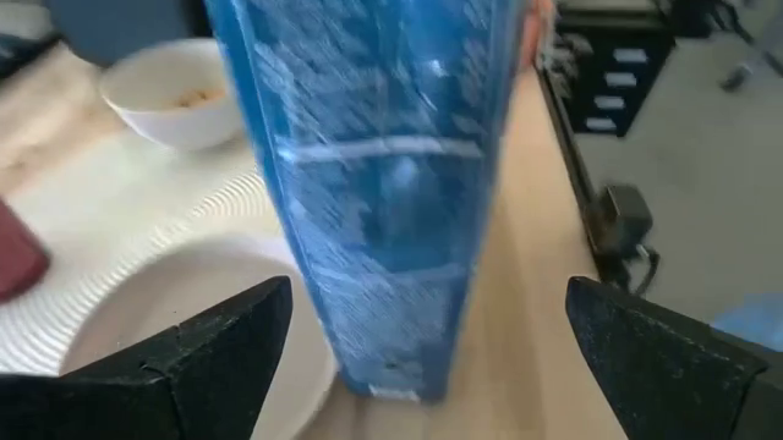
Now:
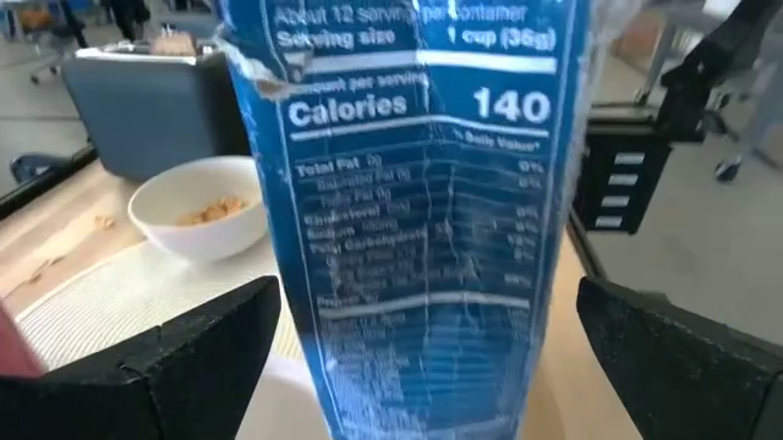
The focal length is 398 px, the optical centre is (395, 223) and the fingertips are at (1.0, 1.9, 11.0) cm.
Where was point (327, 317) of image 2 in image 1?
[288, 159]
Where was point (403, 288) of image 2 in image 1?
[359, 131]
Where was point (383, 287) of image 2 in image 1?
[340, 128]
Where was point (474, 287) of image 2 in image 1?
[427, 131]
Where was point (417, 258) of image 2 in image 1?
[372, 98]
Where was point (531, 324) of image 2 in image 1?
[481, 169]
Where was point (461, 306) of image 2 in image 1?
[416, 152]
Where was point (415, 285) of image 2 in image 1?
[370, 128]
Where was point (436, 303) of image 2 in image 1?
[391, 149]
